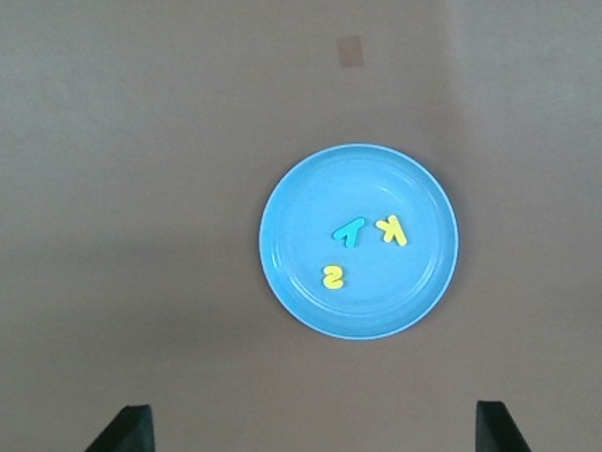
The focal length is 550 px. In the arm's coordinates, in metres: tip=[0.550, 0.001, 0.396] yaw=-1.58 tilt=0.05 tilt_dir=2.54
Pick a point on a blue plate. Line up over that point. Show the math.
Blue plate: pixel (357, 226)
Where the gripper would land: (353, 217)
Error right in the picture ≈ 0.005 m
Error up in the picture ≈ -0.008 m
Picture right, in the arm's axes = (cos(yaw), sin(yaw)) = (cos(-1.58), sin(-1.58)) = (-0.009, -1.000)
Picture up, in the arm's axes = (-sin(yaw), cos(yaw)) = (1.000, -0.009)
Move = error right × picture right + error up × picture up = 0.005 × (-0.009, -1.000) + (-0.008) × (1.000, -0.009) = (-0.008, -0.005) m
Goal = tip + move = (0.550, 0.001) + (-0.008, -0.005) = (0.542, -0.004) m
Length of the move = √((-0.008)² + (-0.005)²) = 0.009 m
Lined up before moving (within 0.02 m)? 0.009 < 0.02, so yes
